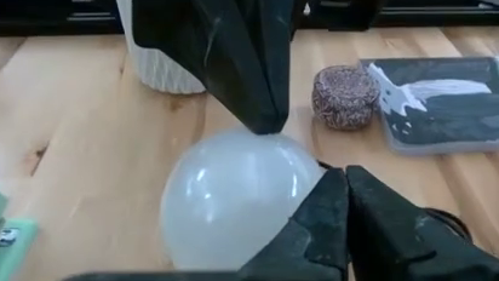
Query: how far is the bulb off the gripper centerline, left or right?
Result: Left 0.030m
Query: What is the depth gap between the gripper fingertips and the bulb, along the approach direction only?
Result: 0.009m
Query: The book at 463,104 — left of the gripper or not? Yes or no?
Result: No
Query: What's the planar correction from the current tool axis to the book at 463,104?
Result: Right 0.141m; down 0.065m
